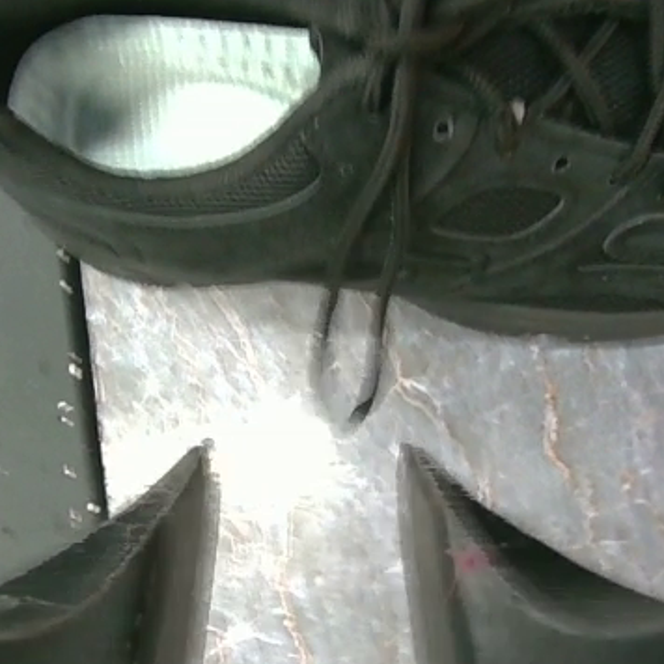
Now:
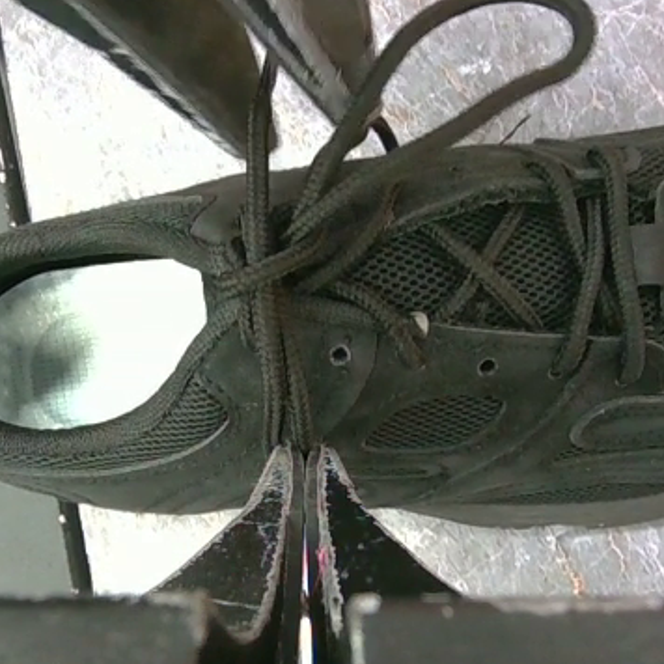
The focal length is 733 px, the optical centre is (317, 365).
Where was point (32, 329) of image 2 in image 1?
[77, 75]
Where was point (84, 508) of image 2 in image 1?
[90, 274]
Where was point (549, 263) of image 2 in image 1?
[627, 79]
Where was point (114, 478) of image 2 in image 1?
[183, 227]
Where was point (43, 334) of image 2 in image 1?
[89, 83]
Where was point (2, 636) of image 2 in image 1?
on the gripper
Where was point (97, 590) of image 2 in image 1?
[95, 357]
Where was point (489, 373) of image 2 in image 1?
[560, 171]
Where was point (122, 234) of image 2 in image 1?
out of view
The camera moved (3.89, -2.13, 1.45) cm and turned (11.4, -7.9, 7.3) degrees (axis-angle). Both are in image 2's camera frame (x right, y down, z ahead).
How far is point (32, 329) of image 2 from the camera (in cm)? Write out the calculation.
Same point in image 1: (77, 75)
Lens distortion: small
Without the rotation = (77, 75) rotated by (-11.4, 7.9, -7.3) degrees = (171, 264)
Disparity in x = 171 - 32 = 139 px
Pixels from centre = 171 - 317 = -146 px
Depth = (focal length * move right - pixels from centre * move ahead) / disparity = (733 * 3.89 - (-146) * 1.45) / 139 = (2851.37 - (-211.7)) / 139 = 3063.07 / 139 = 22.0 cm
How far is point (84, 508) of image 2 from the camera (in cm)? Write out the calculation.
Same point in image 1: (90, 274)
Lens distortion: small
Without the rotation = (90, 274) rotated by (-11.4, 7.9, -7.3) degrees = (197, 443)
Disparity in x = 197 - 84 = 113 px
Pixels from centre = 197 - 317 = -120 px
Depth = (focal length * move right - pixels from centre * move ahead) / disparity = (733 * 3.89 - (-120) * 1.45) / 113 = (2851.37 - (-174)) / 113 = 3025.37 / 113 = 26.8 cm
